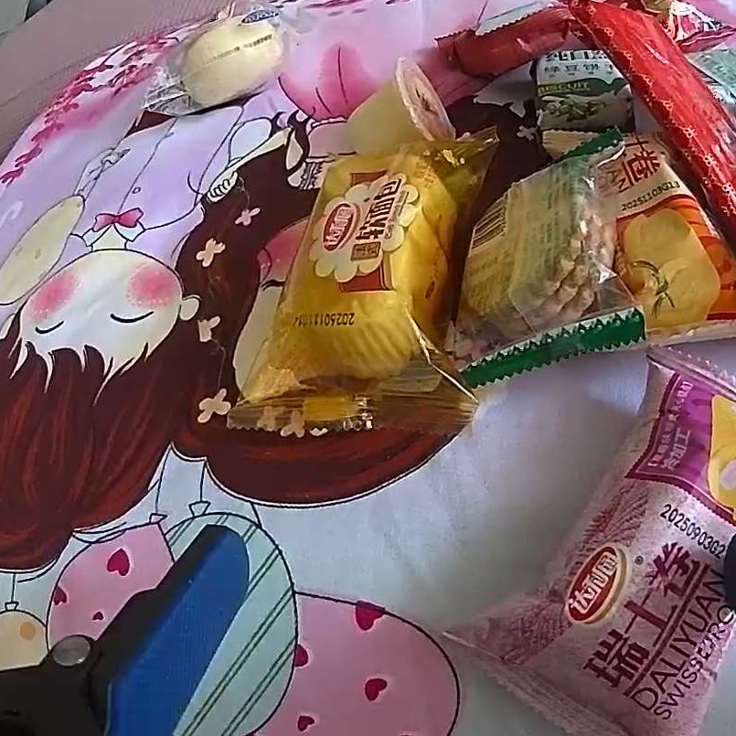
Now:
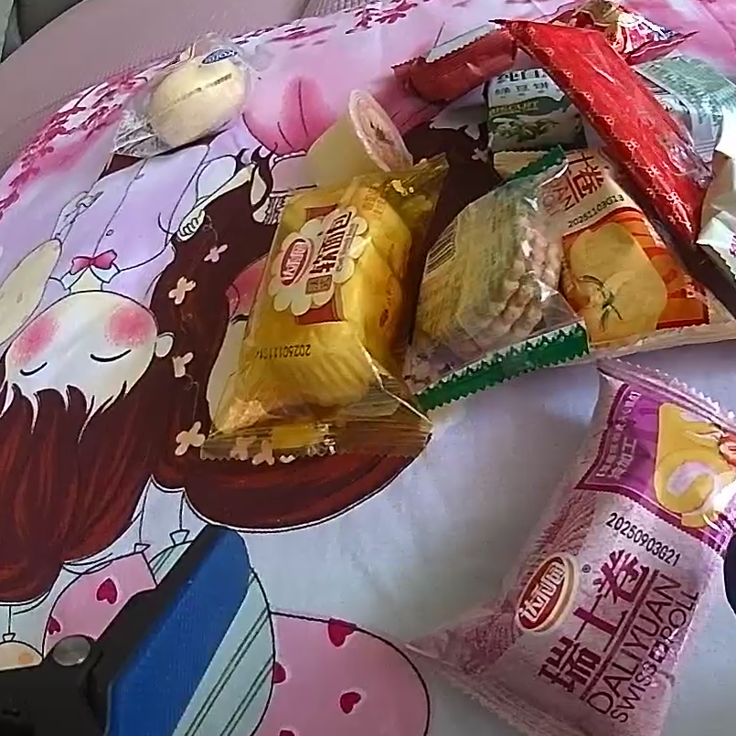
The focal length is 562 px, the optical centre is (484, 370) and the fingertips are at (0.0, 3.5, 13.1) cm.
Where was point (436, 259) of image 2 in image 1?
[483, 234]
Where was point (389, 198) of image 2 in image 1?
[439, 168]
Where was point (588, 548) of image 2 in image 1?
[642, 539]
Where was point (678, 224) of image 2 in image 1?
[732, 216]
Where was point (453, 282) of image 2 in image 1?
[504, 258]
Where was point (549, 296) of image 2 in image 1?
[608, 278]
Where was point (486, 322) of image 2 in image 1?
[539, 301]
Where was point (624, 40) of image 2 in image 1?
[675, 28]
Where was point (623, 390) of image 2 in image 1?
[674, 379]
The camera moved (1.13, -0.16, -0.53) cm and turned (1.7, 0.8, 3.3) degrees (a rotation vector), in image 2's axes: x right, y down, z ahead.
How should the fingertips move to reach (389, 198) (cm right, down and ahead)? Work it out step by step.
In image 1: (439, 168)
Lens distortion: small
With the camera's turn undone = (439, 168) rotated by (-1.7, -0.8, -3.3) degrees = (421, 189)
Parallax in x = 421 - 389 = 32 px
Pixels from centre = 421 - 484 = -63 px
Depth = (focal length * move right - pixels from centre * move ahead) / parallax = (562 * 1.13 - (-63) * (-0.53)) / 32 = (635.06 - 33.39) / 32 = 601.67 / 32 = 18.8 cm
Right of the camera ≈ -3.3 cm
Down from the camera ≈ -6.0 cm
From the fingertips = (right, down, depth) - fingertips = (-3.3, -6.0, 18.8) - (0.0, 3.5, 13.1) = (-3.3, -9.5, 5.7) cm
Between the fingers? no
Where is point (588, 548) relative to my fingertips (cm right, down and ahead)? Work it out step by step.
In image 1: (642, 539)
Lens distortion: small
With the camera's turn undone = (642, 539) rotated by (-1.7, -0.8, -3.3) degrees = (645, 547)
Parallax in x = 645 - 588 = 57 px
Pixels from centre = 645 - 484 = 161 px
Depth = (focal length * move right - pixels from centre * move ahead) / parallax = (562 * 1.13 - 161 * (-0.53)) / 57 = (635.06 - (-85.33)) / 57 = 720.39 / 57 = 12.6 cm
Right of the camera ≈ 2.5 cm
Down from the camera ≈ 4.2 cm
From the fingertips = (right, down, depth) - fingertips = (2.5, 4.2, 12.6) - (0.0, 3.5, 13.1) = (2.5, 0.7, -0.5) cm
Between the fingers? maybe
